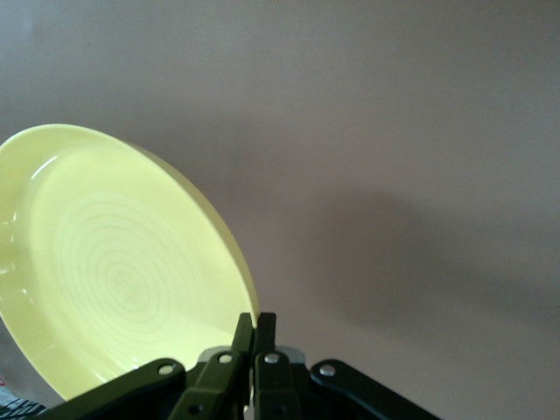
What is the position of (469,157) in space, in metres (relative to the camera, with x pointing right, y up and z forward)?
(0.219, 0.063, 0.394)

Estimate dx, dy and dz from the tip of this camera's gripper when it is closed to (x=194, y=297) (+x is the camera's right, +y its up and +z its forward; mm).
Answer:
(-36, 14, 17)

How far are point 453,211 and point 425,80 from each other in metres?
0.16

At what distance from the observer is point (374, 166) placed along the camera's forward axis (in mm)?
433

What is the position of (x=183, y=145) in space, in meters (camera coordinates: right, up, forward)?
(-0.153, 0.101, 0.522)

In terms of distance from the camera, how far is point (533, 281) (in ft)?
1.34

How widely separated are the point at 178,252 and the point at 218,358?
72 mm

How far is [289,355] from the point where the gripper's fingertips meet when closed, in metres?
0.04

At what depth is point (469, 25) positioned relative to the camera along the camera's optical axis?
358 millimetres

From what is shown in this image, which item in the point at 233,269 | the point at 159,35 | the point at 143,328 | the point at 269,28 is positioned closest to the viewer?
the point at 233,269

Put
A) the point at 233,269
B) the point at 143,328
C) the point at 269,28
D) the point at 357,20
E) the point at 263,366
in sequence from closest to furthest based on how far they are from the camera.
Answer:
the point at 263,366, the point at 233,269, the point at 143,328, the point at 357,20, the point at 269,28

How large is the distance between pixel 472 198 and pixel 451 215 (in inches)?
1.24

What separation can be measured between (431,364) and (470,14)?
1.470 ft

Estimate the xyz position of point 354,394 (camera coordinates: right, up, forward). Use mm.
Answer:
(21, -53, 98)

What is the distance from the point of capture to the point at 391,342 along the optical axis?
495 millimetres

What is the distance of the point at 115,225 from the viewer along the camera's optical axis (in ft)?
0.61

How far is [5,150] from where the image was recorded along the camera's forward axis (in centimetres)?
16.5

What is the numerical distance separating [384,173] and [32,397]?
104.3 centimetres

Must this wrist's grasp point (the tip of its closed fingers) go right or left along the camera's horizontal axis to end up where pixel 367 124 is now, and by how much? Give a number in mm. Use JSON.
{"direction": "right", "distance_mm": 117}

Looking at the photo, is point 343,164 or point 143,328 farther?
point 343,164

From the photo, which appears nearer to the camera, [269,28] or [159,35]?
[269,28]

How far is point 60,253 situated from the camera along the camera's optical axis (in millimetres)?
207

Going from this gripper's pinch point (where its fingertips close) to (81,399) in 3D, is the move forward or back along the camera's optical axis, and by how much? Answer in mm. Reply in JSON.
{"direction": "back", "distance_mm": 68}

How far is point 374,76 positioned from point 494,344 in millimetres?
381

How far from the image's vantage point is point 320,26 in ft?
1.34

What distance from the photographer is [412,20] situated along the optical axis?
0.38 metres
